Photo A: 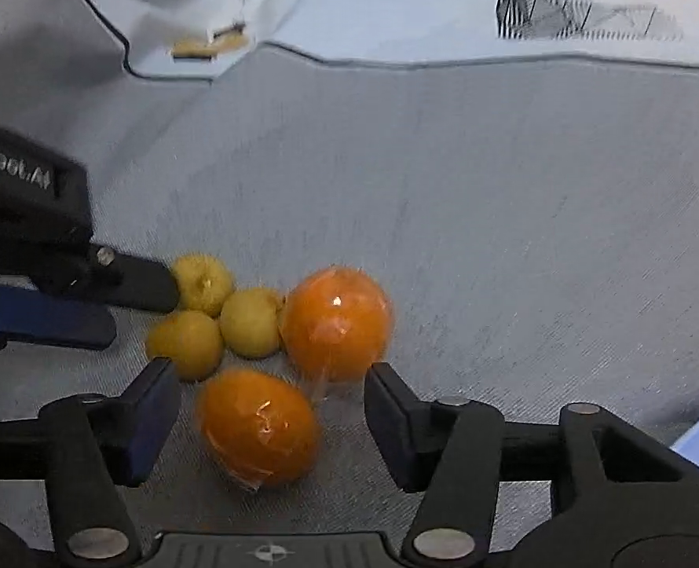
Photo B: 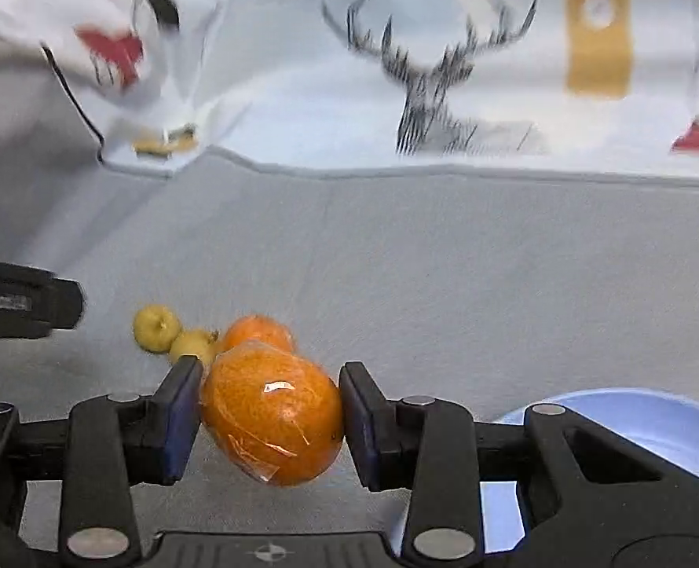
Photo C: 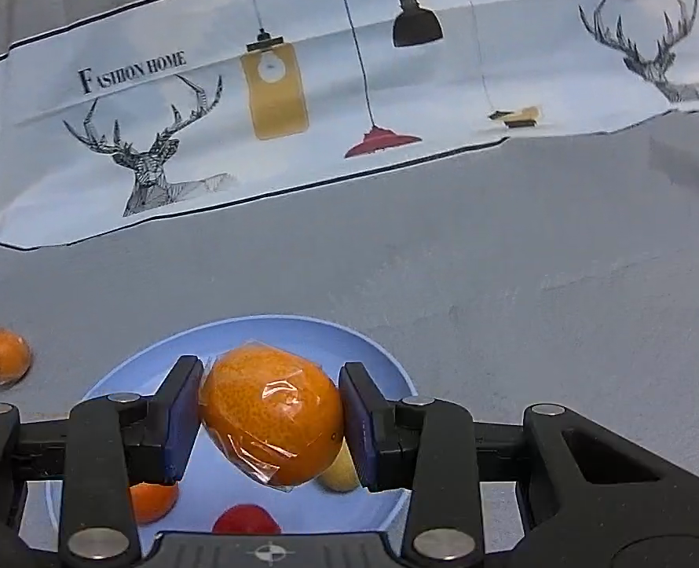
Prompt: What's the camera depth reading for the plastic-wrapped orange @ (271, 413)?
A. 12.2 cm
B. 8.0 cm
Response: A.

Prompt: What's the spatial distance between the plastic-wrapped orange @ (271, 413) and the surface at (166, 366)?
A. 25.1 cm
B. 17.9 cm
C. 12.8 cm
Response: A.

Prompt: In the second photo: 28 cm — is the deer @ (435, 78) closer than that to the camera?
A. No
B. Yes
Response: A.

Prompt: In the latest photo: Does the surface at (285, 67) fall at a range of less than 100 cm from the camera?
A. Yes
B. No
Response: A.

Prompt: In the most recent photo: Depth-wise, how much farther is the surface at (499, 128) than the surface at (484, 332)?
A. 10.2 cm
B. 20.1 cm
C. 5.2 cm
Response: B.

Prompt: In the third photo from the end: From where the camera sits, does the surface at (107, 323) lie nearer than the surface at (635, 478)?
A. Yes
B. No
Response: B.

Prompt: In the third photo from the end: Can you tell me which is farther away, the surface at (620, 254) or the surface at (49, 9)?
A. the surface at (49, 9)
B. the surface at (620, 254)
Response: A.

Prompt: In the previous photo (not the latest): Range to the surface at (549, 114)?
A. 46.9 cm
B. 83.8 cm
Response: A.

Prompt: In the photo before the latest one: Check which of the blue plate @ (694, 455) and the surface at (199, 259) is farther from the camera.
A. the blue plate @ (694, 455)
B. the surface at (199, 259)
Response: B.

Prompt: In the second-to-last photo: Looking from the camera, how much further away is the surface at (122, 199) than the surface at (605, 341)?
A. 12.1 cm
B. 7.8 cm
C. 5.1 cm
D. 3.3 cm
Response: A.

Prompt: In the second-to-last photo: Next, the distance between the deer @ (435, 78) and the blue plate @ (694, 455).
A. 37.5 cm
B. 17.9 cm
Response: A.

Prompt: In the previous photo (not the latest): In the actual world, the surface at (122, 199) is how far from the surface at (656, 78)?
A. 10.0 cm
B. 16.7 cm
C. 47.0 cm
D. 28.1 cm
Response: C.

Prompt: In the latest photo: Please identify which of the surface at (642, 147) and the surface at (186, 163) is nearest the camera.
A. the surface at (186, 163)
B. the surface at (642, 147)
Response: B.

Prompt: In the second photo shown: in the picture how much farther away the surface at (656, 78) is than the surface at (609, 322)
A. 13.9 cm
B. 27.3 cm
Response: A.

